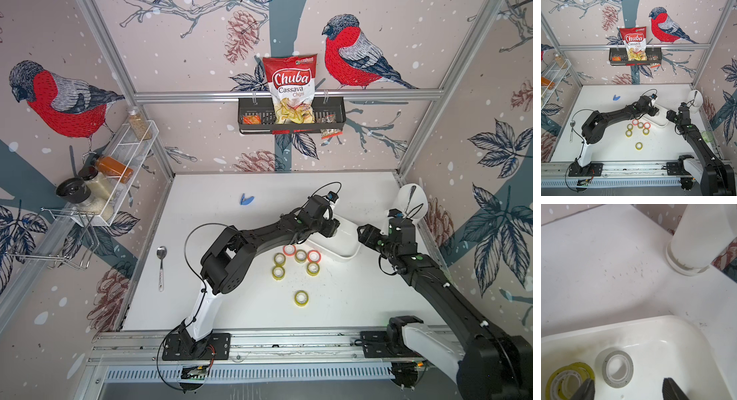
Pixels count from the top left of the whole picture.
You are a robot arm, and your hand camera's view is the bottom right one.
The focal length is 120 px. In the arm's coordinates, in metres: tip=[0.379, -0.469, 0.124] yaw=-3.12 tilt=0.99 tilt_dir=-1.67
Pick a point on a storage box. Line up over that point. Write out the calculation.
Storage box: at (627, 324)
Where the gripper would land: (617, 384)
Offset right in the picture ≈ 0.004 m
Offset up in the picture ≈ 0.065 m
Picture right, in the arm's axes = (cos(yaw), sin(yaw)) = (cos(-3.12), sin(-3.12)) = (-1.000, -0.022)
Picture up, in the arm's axes = (-sin(yaw), cos(yaw)) = (0.022, -1.000)
Move = offset right × picture right + offset up × picture up = 0.004 × (-1.000, -0.022) + 0.065 × (0.022, -1.000) = (-0.003, -0.065) m
Target = tip + move = (0.379, -0.469) + (-0.003, -0.065) = (0.376, -0.534) m
Distance to move = √((-0.003)² + (-0.065)²) = 0.065 m
Lined up before the move (within 0.02 m)? 0.065 ≥ 0.02, so no
